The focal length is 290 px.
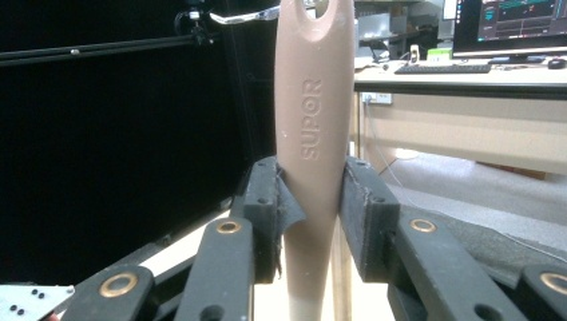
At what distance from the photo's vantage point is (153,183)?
142.3 cm

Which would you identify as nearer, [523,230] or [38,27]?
[38,27]

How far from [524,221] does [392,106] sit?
0.85 meters

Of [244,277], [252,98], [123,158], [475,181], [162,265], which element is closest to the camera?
[244,277]

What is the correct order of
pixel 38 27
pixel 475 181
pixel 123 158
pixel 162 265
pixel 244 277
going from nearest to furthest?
pixel 244 277
pixel 162 265
pixel 38 27
pixel 123 158
pixel 475 181

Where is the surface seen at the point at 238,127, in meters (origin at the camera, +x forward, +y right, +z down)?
(1.681, -0.256, -0.188)

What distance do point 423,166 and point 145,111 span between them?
1755 millimetres

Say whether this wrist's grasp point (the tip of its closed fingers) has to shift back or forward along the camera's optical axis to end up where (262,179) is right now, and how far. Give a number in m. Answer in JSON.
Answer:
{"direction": "back", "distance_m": 0.025}

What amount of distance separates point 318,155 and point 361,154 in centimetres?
178.1

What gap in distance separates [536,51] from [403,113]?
2.079ft

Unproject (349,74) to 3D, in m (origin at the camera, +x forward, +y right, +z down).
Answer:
(0.085, 0.019, -0.025)

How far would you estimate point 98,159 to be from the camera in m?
1.23

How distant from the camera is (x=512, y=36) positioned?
137.9 centimetres

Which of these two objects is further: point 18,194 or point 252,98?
point 252,98

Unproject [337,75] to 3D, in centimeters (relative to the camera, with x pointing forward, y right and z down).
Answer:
(8.3, 1.6, -2.4)

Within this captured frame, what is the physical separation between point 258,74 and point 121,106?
26.53 inches

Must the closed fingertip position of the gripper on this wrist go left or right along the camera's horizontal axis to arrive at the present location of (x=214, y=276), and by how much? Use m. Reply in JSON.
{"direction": "left", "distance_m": 0.022}

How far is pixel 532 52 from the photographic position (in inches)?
53.38

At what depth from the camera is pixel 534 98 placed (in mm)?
868

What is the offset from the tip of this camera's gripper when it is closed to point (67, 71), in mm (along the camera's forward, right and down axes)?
(971, -819, -340)

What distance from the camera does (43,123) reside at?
1.07m

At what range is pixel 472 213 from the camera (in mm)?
1520

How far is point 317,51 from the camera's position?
81mm

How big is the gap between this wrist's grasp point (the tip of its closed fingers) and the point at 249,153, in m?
1.58

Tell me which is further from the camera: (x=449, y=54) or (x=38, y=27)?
(x=449, y=54)

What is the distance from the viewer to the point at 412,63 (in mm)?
1679

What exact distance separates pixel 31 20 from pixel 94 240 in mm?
888
